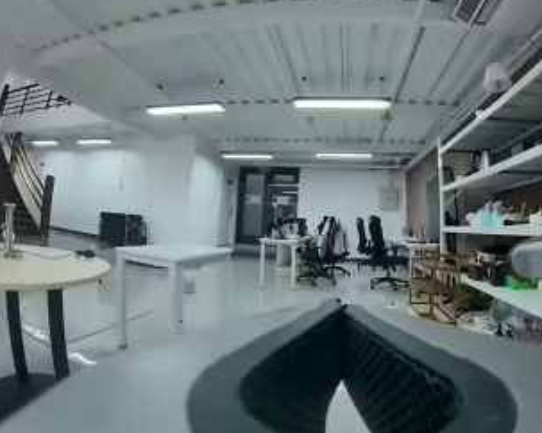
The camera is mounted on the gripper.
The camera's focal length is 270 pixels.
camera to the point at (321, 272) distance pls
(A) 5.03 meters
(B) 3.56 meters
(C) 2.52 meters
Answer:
A
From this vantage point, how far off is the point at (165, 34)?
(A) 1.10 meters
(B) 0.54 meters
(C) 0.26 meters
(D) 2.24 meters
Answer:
D
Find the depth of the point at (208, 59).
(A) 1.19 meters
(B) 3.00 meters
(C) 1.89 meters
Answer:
B
